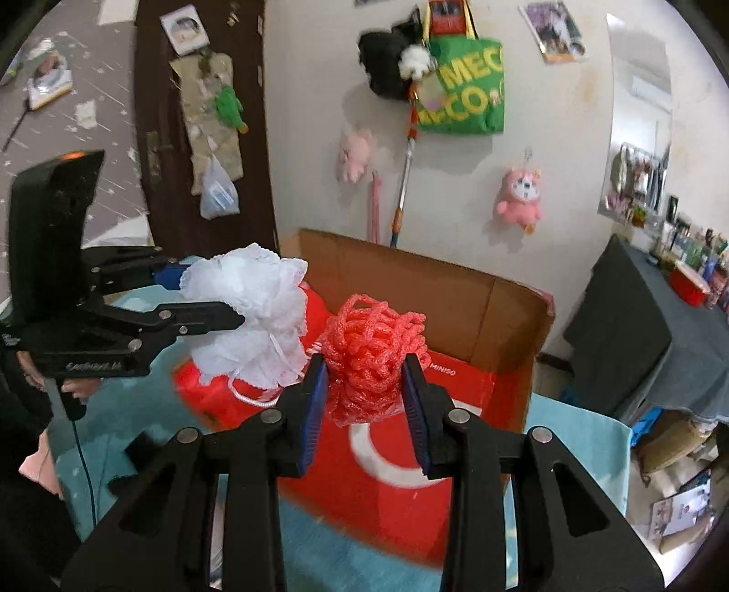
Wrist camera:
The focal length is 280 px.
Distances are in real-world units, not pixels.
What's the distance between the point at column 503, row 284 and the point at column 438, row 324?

about 10.4 centimetres

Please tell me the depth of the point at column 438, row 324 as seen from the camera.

about 35.3 centimetres

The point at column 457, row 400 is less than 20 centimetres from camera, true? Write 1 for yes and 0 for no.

0

